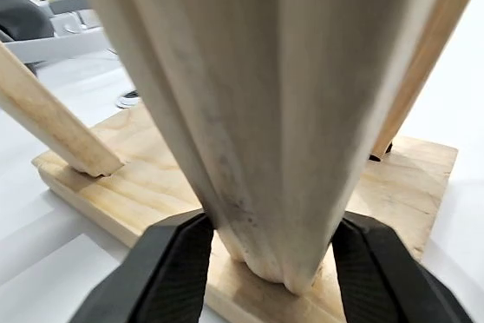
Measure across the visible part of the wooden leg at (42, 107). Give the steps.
Real span ≈ 2.2 cm
Endpoints: (24, 126), (53, 96)
Span in pixels = √((53 − 24)² + (126 − 96)²) = 42 px
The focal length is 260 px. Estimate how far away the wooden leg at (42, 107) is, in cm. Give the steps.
Distance = focal length × real span ÷ span in pixels = 260 × 2.2 ÷ 42 = 13.6 cm
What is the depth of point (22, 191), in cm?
20.2
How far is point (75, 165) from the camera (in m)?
0.16
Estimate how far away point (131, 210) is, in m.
0.14
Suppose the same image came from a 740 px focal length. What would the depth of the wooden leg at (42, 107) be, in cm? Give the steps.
Distance = focal length × real span ÷ span in pixels = 740 × 2.2 ÷ 42 = 38.8 cm
